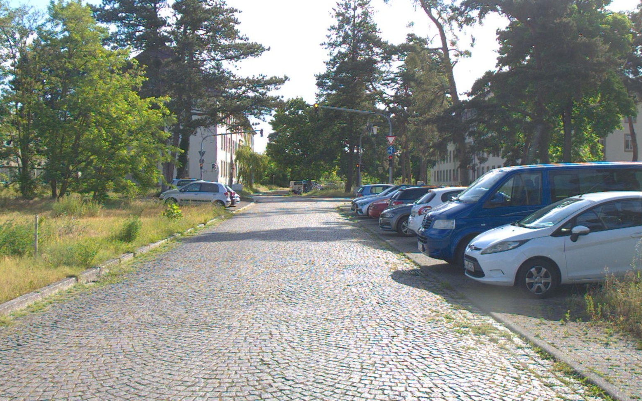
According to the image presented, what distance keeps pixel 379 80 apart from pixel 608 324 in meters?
68.7

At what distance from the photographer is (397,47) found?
74831 mm

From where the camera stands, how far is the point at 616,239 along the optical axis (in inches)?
387

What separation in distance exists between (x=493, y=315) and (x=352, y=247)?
7.80 meters

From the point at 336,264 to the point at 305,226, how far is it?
412 inches

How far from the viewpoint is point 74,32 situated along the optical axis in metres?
31.3

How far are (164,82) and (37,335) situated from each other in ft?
153

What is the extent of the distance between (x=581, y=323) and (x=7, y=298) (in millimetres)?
7126

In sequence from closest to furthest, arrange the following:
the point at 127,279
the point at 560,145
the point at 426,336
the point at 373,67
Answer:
the point at 426,336
the point at 127,279
the point at 560,145
the point at 373,67

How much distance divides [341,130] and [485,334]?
72.2 meters

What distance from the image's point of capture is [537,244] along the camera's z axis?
32.2 feet

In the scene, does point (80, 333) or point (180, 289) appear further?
point (180, 289)

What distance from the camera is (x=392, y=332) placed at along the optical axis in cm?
710

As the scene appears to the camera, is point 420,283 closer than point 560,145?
Yes

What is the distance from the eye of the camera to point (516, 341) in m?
7.11

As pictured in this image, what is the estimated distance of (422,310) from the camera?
8536 millimetres

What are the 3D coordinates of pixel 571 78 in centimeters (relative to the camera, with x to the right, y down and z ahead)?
(1297, -602, 3446)

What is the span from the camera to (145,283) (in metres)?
10.5

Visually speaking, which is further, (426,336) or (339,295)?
(339,295)

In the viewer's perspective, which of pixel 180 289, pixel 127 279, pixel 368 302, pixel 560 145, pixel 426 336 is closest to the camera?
pixel 426 336

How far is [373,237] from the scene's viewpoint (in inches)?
791

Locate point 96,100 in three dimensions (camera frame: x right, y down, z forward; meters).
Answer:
(-10.73, -4.54, 31.69)

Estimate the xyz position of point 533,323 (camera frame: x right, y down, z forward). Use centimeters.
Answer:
(248, 137, 786)
